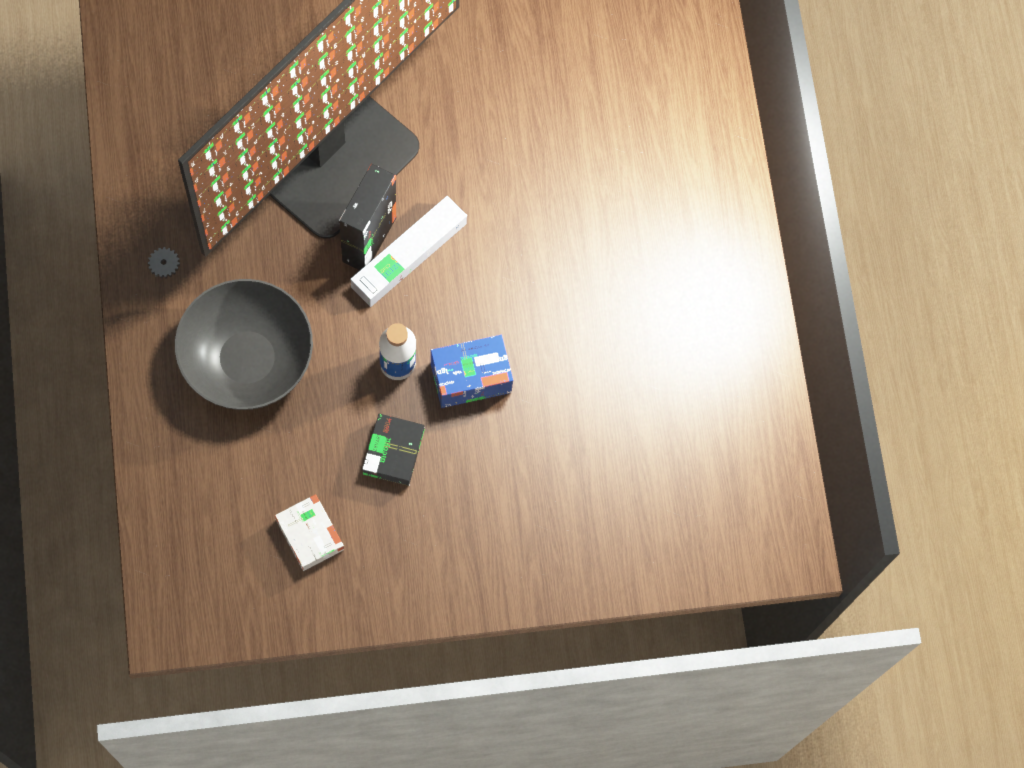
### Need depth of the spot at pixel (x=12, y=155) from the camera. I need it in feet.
13.5 feet

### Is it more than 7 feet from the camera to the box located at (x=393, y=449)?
yes

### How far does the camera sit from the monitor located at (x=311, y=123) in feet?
9.9 feet

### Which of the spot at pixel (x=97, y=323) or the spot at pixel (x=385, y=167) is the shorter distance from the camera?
the spot at pixel (x=385, y=167)

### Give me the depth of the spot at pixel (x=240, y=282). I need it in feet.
10.2 feet

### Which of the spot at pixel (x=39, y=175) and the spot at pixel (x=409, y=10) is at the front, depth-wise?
the spot at pixel (x=409, y=10)

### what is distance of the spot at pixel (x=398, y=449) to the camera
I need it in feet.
10.1 feet

